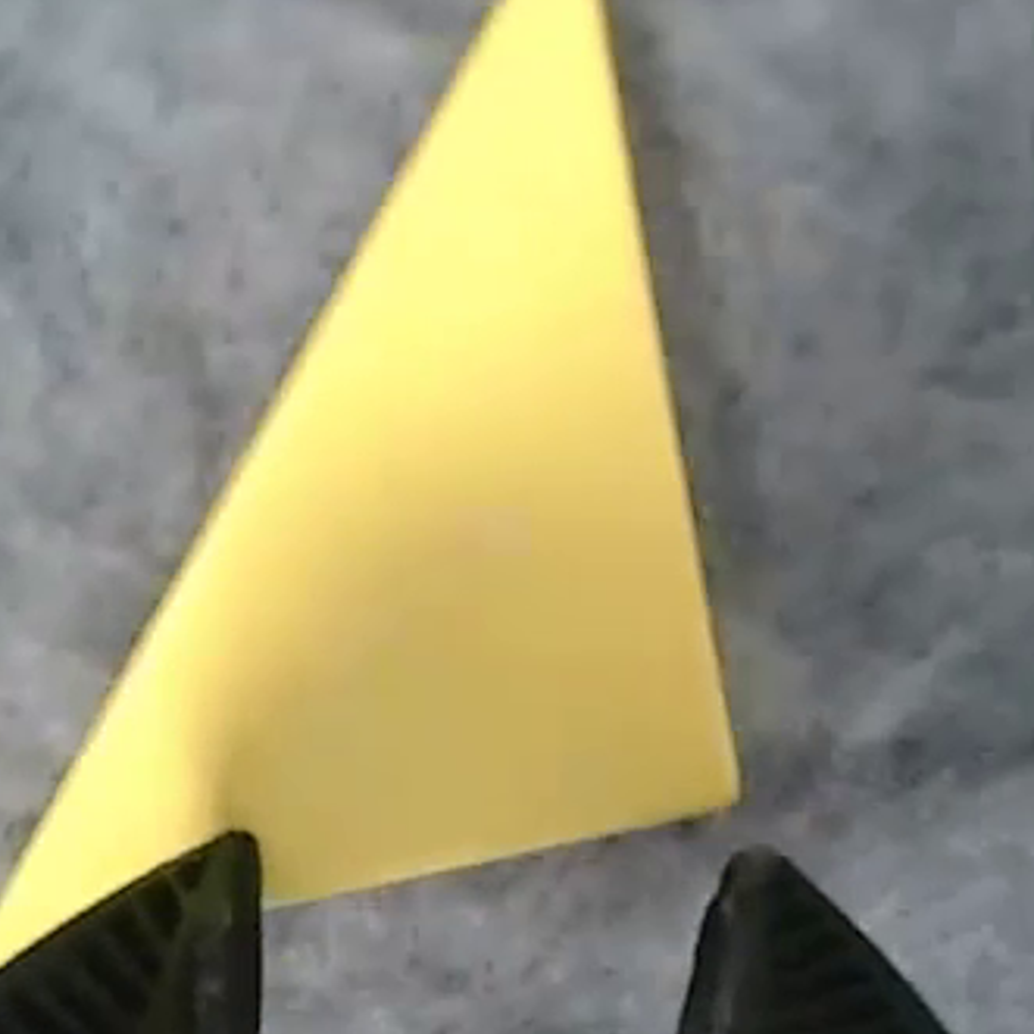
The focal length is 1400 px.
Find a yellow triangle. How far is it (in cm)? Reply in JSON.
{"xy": [426, 654], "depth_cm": 11.6}
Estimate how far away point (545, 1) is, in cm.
9.5
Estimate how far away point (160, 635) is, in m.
0.118
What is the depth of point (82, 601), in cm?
11.9
